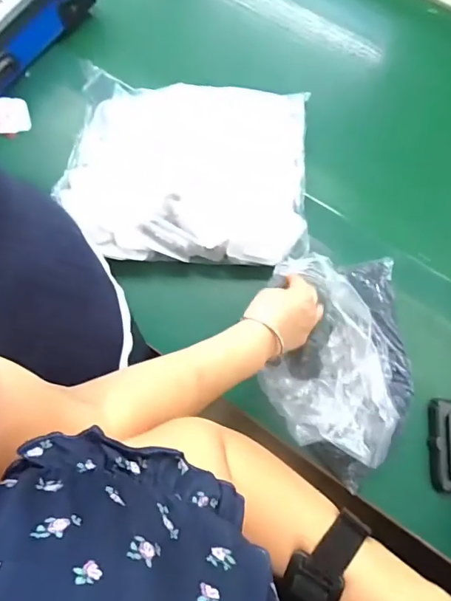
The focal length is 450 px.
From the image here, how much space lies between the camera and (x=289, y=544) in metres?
0.288

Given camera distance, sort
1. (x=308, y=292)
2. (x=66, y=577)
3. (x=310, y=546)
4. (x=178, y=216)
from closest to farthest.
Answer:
(x=66, y=577)
(x=310, y=546)
(x=308, y=292)
(x=178, y=216)

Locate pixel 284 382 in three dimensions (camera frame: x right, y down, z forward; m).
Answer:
(0.070, 0.099, 0.537)

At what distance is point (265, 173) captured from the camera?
1.939ft

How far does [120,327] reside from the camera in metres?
0.501

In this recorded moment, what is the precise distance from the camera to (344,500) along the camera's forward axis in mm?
595

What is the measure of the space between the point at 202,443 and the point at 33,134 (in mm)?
624

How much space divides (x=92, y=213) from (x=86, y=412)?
349 millimetres

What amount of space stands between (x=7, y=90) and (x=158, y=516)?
2.280 feet

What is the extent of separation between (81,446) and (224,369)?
219 mm

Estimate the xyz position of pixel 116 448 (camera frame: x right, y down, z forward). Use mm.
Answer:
(-52, 71, 213)

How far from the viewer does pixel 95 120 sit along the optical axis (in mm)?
593

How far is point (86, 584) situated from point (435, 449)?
505mm

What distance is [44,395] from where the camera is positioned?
0.958 ft

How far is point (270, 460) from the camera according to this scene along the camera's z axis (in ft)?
1.066

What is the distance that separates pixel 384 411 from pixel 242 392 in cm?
20.4

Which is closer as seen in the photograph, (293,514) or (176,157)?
(293,514)

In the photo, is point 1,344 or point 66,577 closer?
point 66,577

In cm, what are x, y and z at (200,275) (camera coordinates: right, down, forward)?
(-3.4, -3.4, 61.5)

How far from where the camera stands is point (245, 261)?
1.899ft

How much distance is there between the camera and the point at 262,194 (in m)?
0.580

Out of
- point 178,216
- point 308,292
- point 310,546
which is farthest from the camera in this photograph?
point 178,216

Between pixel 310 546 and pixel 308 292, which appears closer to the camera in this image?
pixel 310 546
